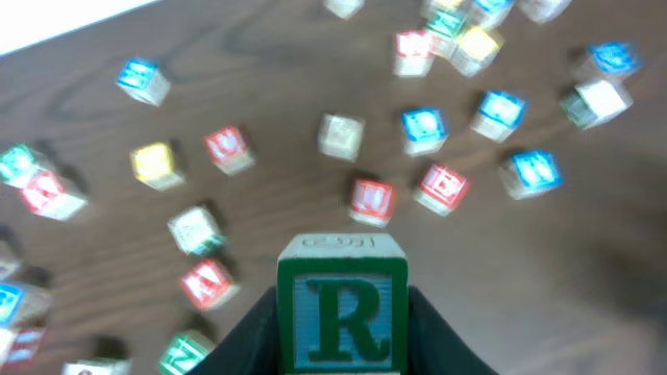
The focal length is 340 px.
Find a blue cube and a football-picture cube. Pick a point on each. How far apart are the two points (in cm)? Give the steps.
Blue cube: at (424, 128), depth ≈ 30.9 cm
Football-picture cube: at (371, 206), depth ≈ 28.9 cm
Offset across the image ≈ 8.7 cm
Depth offset = 30.9 − 28.9 = 2.0 cm
Total distance = √(offset across the image² + depth offset²) = √(8.7² + 2.0²) = 8.9 cm
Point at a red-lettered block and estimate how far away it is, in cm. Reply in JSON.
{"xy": [210, 285], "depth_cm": 27.5}
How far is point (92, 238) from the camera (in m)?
0.321
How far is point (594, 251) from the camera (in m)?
0.303
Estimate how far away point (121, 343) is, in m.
0.293
